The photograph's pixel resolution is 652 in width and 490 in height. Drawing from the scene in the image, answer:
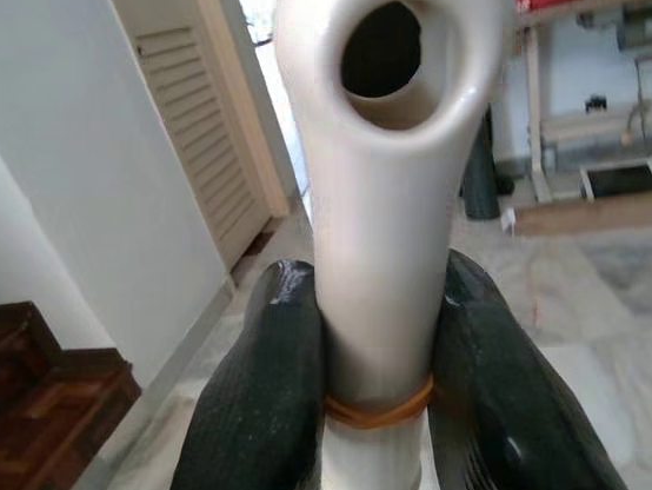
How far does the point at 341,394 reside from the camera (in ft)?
0.27

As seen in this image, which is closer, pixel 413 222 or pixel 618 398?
pixel 413 222

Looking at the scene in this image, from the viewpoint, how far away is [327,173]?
6.4 cm

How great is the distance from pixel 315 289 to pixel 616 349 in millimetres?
1216

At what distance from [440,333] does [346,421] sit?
0.076 feet

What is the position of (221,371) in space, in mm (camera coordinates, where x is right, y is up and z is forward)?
(-16, -19, 72)

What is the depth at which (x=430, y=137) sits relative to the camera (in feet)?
0.20

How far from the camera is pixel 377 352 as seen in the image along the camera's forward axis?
0.248 feet

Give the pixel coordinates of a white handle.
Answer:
(380, 205)

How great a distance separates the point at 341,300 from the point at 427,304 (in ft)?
0.04

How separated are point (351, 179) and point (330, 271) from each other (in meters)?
0.02

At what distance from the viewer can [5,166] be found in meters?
0.96

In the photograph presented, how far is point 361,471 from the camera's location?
0.09m

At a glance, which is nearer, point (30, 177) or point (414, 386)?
point (414, 386)

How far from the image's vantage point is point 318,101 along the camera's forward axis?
5.9 cm

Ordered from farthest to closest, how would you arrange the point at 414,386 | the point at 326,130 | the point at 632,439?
the point at 632,439
the point at 414,386
the point at 326,130

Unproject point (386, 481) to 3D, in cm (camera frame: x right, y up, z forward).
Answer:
(1.3, -4.9, 9.8)

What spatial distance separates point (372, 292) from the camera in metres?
0.07
